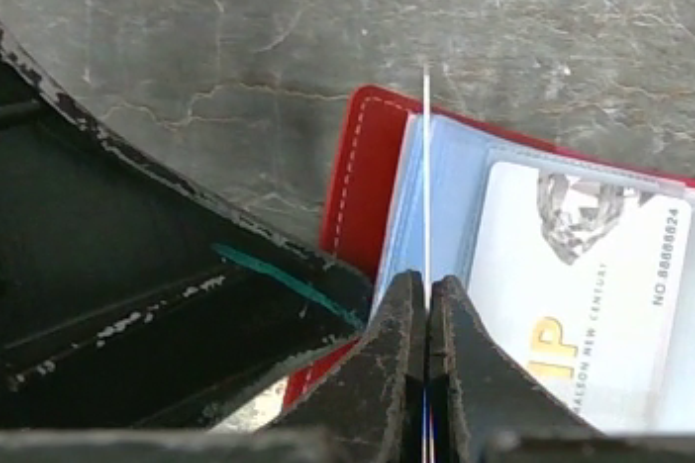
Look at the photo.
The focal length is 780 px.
Q1. How far does the hand have to reach forward to get level with the white VIP credit card? Measure in mm. A rough figure will do. Leave out the unit.
A1. 24

Q2. so is the white VIP credit card left of the tool tip or what
A2. nope

